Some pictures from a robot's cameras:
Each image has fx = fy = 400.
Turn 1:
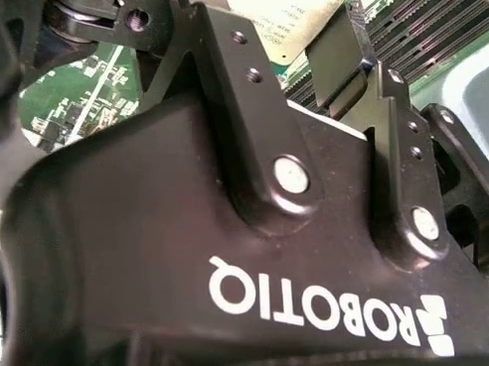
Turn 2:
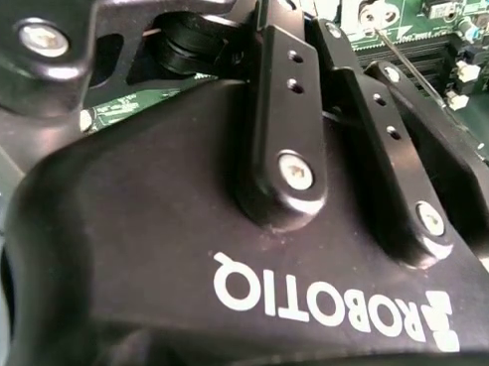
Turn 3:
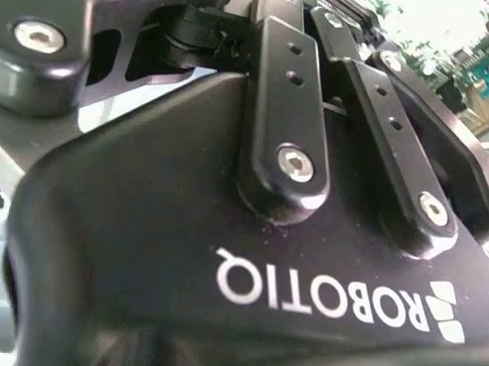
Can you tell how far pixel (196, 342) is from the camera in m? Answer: Roughly 0.061 metres
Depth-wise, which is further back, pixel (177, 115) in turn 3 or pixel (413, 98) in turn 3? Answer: Pixel (413, 98) in turn 3
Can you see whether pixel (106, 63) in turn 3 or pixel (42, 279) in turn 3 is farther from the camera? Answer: Pixel (106, 63) in turn 3
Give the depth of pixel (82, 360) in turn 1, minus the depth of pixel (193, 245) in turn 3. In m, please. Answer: -0.020 metres
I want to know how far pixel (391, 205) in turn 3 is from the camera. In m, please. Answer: Roughly 0.091 metres
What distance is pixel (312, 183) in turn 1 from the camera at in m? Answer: Roughly 0.073 metres
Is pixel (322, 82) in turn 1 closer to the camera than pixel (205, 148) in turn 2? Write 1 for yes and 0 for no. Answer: 0
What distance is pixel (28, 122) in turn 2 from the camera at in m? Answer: Roughly 0.076 metres
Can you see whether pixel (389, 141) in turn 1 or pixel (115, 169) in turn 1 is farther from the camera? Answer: Pixel (389, 141) in turn 1
